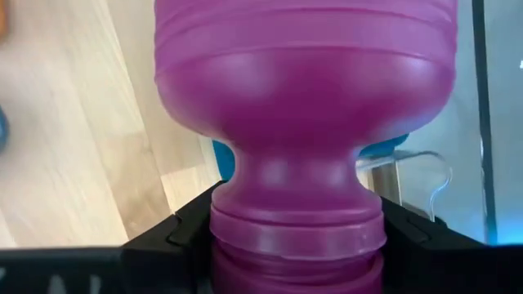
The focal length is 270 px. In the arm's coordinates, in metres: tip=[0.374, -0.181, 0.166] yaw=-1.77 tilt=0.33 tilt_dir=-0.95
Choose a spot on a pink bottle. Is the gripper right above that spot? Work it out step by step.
Pink bottle: at (304, 78)
Spot straight below the gripper: (285, 189)
Error right in the image ≈ -0.012 m (measured in the arm's xy plane; from this camera angle, the point appears right of the landing spot)
Error up in the image ≈ 0.038 m
Image right, in the arm's axes = (cos(yaw), sin(yaw)) = (cos(-1.77), sin(-1.77)) = (-0.198, -0.980)
Image up, in the arm's axes = (-sin(yaw), cos(yaw)) = (0.980, -0.198)
Move = error right × image right + error up × image up = -0.012 × (-0.198, -0.980) + 0.038 × (0.980, -0.198) = (0.040, 0.004) m
Target = tip + move = (0.374, -0.181) + (0.040, 0.004) = (0.414, -0.177) m
Distance to move = √(0.040² + 0.004²) = 0.040 m
Lined up (within 0.02 m)? 0.040 ≥ 0.02, so no
